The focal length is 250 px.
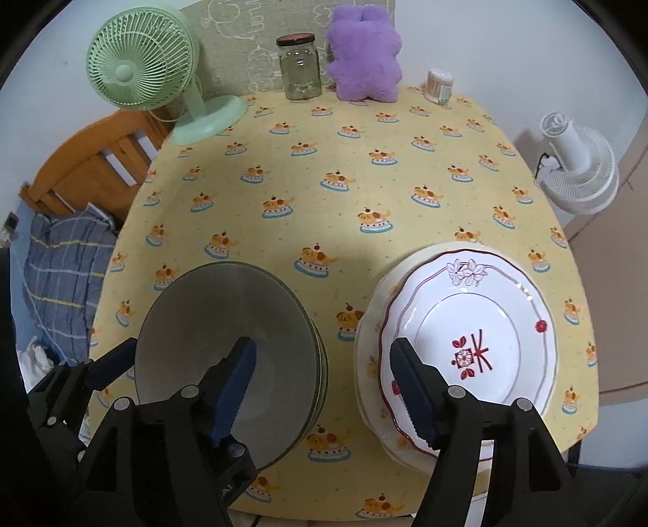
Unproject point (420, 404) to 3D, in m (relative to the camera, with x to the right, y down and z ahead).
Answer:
(0.035, 0.046, 0.077)

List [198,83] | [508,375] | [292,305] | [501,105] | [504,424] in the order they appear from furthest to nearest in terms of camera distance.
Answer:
1. [501,105]
2. [198,83]
3. [508,375]
4. [292,305]
5. [504,424]

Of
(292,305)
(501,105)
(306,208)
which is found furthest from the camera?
(501,105)

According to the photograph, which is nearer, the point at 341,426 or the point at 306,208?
the point at 341,426

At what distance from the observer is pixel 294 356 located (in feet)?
0.407

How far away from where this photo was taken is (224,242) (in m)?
0.275

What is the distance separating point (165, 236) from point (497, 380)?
0.415m

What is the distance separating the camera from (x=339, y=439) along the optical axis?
7.22 inches

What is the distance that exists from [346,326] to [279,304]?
0.108 meters

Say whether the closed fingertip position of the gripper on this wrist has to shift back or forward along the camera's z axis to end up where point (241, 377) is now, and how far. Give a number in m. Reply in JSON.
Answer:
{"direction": "back", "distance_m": 0.034}

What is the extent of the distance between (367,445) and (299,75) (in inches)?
21.52

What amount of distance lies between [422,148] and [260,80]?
0.394 metres

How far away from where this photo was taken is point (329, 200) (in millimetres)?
286

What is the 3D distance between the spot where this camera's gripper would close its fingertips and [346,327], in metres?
0.098

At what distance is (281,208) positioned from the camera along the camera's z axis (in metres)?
0.286

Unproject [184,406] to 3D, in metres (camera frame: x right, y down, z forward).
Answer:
(-0.047, 0.044, 0.067)

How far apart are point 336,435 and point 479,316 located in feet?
0.539

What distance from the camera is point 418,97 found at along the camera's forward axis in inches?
15.48

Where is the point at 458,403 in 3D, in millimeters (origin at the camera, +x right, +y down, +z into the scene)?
(45, 41, 66)

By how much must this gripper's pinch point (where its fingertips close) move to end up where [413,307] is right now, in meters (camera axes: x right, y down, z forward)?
(0.069, -0.014, 0.054)

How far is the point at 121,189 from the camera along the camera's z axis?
623 mm

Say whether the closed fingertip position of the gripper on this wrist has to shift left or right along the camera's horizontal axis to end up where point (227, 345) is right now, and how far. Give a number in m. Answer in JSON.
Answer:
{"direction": "left", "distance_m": 0.061}

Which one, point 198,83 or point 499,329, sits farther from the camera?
point 198,83

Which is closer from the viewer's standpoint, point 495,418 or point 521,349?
point 495,418

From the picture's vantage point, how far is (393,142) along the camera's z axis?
12.82 inches

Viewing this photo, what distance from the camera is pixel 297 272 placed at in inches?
9.91
